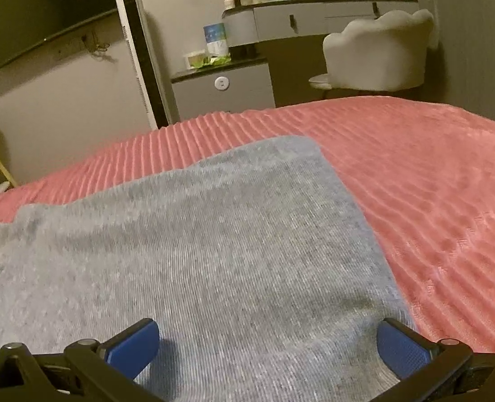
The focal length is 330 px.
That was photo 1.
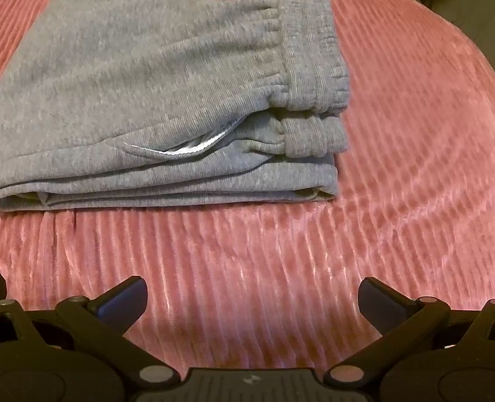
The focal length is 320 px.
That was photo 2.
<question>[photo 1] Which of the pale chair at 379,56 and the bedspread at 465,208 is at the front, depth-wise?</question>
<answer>bedspread</answer>
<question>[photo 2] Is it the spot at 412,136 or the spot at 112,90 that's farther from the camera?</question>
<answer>spot at 412,136</answer>
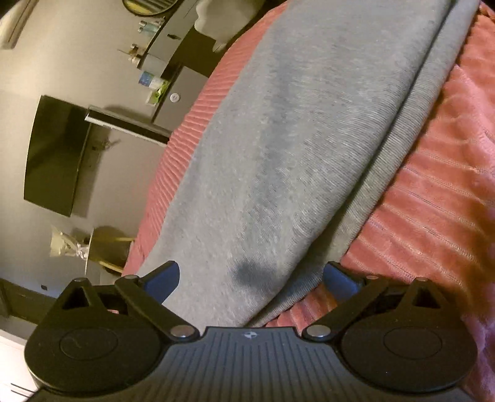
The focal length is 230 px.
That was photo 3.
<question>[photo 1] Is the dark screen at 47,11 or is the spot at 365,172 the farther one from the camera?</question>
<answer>dark screen at 47,11</answer>
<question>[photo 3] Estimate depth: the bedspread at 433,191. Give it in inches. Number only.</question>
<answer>3.7</answer>
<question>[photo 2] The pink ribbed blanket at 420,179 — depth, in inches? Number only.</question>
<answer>11.9</answer>
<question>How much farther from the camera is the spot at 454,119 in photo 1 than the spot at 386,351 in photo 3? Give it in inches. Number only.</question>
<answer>13.8</answer>
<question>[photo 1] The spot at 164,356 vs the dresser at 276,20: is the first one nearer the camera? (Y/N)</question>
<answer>Y</answer>
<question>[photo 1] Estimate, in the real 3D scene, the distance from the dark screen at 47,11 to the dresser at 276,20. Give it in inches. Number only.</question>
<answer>49.1</answer>
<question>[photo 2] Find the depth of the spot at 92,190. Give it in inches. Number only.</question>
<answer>9.0</answer>
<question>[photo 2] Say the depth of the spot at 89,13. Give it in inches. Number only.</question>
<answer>10.9</answer>
